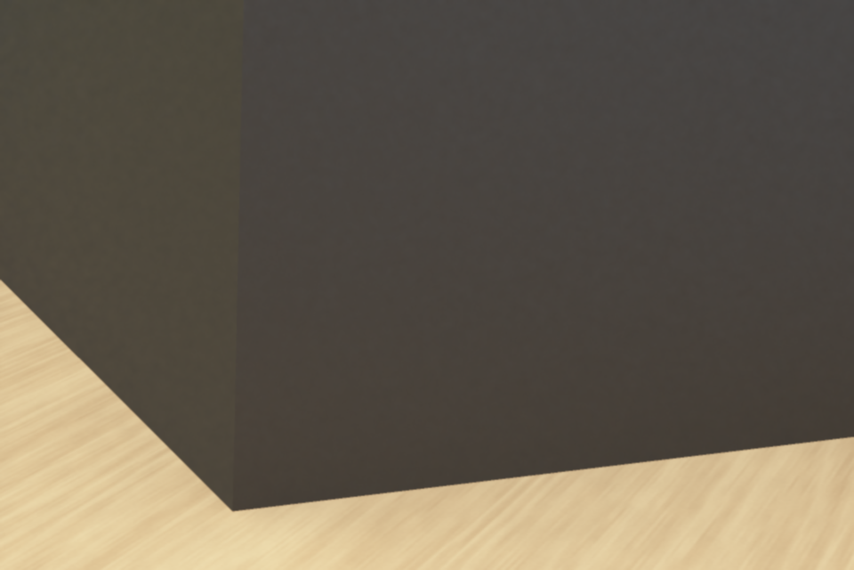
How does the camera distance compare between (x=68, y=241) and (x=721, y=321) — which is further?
(x=68, y=241)

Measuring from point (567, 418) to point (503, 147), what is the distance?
0.183 ft

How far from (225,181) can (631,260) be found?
0.08 m

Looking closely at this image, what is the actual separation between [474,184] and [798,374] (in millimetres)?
87

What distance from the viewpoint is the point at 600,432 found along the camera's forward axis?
1.265ft

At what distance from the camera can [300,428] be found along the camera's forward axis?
35.7 centimetres

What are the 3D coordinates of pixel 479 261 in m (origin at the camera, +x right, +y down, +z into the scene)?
(0.010, -0.004, 0.365)

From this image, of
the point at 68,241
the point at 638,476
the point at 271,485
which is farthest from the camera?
the point at 68,241

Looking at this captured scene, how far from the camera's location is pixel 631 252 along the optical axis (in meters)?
0.38

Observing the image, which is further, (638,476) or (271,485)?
(638,476)

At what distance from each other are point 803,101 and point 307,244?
10.5 centimetres

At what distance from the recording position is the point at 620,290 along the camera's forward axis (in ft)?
1.25

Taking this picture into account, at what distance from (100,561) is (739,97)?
0.487 ft

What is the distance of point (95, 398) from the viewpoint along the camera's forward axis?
416 millimetres

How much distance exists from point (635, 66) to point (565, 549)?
9.0 cm

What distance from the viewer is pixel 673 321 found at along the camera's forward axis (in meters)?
0.39

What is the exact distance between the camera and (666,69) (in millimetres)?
372

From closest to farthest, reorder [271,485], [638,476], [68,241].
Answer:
[271,485]
[638,476]
[68,241]

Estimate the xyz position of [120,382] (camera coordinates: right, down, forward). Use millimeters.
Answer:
(-64, 20, 415)

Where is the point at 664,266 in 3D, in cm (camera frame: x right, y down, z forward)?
(4.6, -0.4, 38.3)

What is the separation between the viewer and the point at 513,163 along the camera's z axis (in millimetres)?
363

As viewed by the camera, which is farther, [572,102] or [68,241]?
[68,241]

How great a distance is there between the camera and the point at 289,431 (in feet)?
1.17
